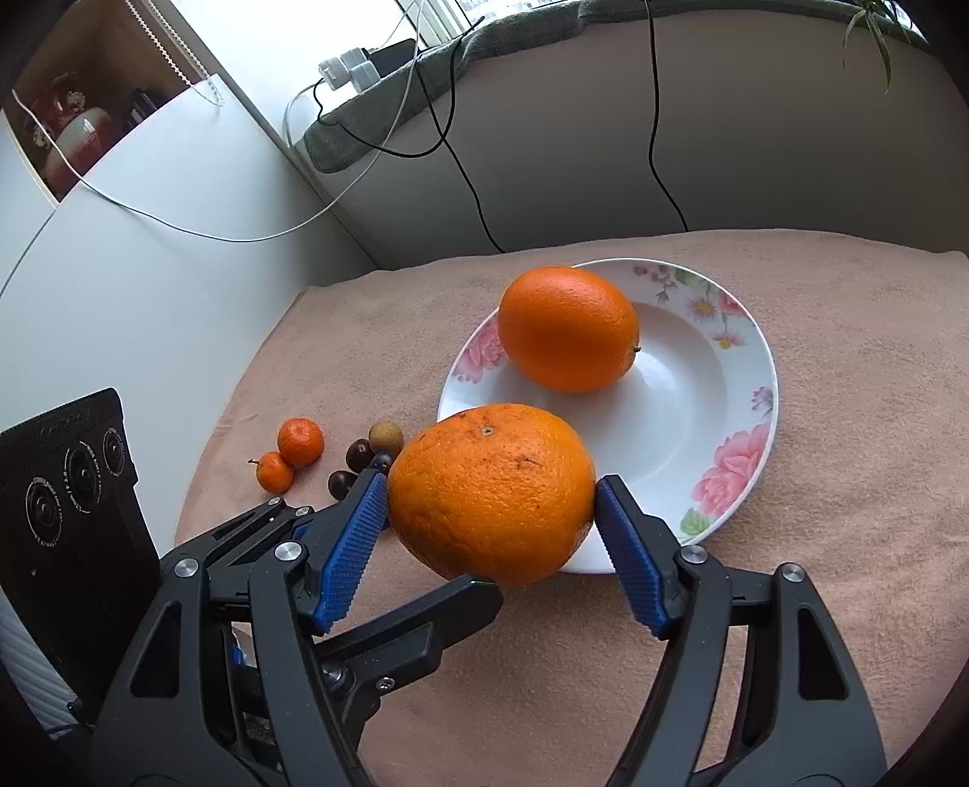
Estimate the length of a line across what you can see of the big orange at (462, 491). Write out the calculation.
Actual size ≈ 6.5 cm
Edges: (388, 486), (593, 500)
Apparent size = √((593 − 388)² + (500 − 486)²) = 205 px
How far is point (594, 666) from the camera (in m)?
0.126
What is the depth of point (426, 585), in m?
0.184
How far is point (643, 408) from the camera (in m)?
0.187
